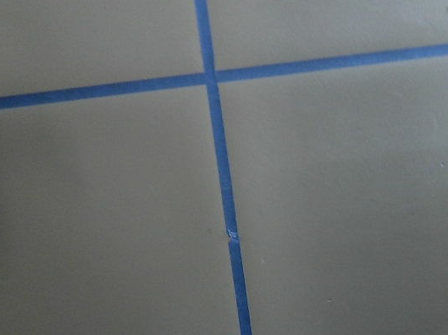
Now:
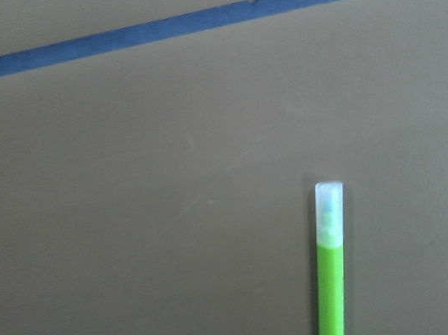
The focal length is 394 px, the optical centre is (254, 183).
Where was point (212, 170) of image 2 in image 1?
[445, 143]
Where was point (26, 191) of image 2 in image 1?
[325, 145]
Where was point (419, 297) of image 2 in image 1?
out of view
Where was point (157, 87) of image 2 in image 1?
[420, 86]
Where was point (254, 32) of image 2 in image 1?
out of view
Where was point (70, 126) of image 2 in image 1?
[363, 105]
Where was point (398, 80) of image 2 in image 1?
out of view
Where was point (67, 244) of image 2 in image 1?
[343, 184]
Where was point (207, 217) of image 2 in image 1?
[438, 176]
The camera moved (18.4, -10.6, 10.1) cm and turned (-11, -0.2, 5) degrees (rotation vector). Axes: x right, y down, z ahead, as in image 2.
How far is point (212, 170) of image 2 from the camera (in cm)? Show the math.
Same point in image 1: (445, 143)
Lens distortion: small
Without the rotation = (445, 143) rotated by (11, 0.2, -5) degrees = (447, 46)
Parallax in x = 447 - 212 = 235 px
Pixels from centre = 447 - 254 = 193 px
Depth = (focal length * move right - pixels from centre * move ahead) / parallax = (394 * 18.4 - 193 * 10.1) / 235 = (7249.6 - 1949.3) / 235 = 5300.3 / 235 = 22.6 cm
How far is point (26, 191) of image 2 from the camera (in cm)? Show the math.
Same point in image 1: (325, 145)
Lens distortion: small
Without the rotation = (325, 145) rotated by (11, 0.2, -5) degrees = (322, 60)
Parallax in x = 322 - 26 = 296 px
Pixels from centre = 322 - 254 = 68 px
Depth = (focal length * move right - pixels from centre * move ahead) / parallax = (394 * 18.4 - 68 * 10.1) / 296 = (7249.6 - 686.8) / 296 = 6562.8 / 296 = 22.2 cm
